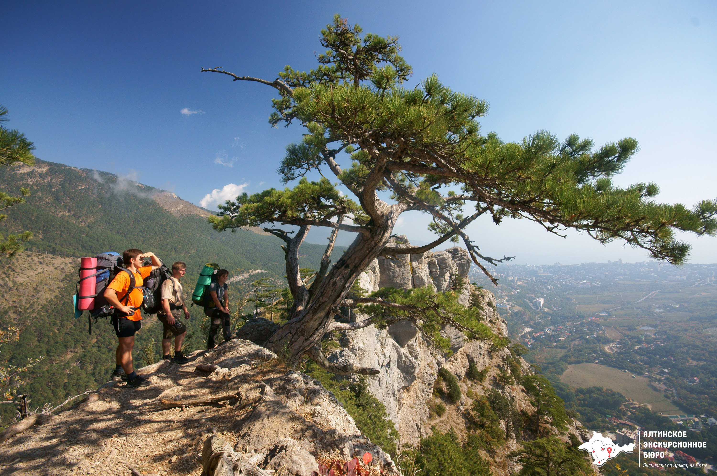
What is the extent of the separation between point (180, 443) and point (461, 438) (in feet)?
53.8

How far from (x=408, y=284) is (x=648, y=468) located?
38419 mm

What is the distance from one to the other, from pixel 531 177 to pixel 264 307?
14903 mm

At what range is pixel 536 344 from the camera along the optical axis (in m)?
74.4

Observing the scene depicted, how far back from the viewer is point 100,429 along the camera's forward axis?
2.35m

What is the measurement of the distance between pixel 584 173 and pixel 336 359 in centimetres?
775

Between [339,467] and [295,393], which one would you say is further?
[295,393]

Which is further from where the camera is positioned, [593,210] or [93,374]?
[93,374]

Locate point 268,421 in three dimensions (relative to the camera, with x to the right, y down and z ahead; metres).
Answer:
(-0.79, 1.62, 2.21)

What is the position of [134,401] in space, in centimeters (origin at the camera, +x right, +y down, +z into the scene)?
(-264, 192, 296)

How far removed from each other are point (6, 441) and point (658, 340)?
12181 centimetres

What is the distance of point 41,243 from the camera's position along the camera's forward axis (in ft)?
259

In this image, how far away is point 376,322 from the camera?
544 centimetres

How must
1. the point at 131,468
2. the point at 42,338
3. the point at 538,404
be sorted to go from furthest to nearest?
the point at 42,338
the point at 538,404
the point at 131,468

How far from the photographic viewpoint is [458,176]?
2.82 meters

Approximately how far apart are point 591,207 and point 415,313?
3.49m

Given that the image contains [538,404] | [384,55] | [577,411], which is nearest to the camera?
[384,55]

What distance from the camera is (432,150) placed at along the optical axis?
9.02 ft

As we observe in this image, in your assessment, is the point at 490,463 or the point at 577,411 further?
the point at 577,411

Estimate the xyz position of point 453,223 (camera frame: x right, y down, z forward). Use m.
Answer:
(1.41, -0.22, 3.71)

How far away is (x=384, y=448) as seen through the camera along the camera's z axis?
6.34m

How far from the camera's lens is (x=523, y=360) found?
24594 millimetres

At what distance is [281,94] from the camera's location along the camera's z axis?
6078 millimetres
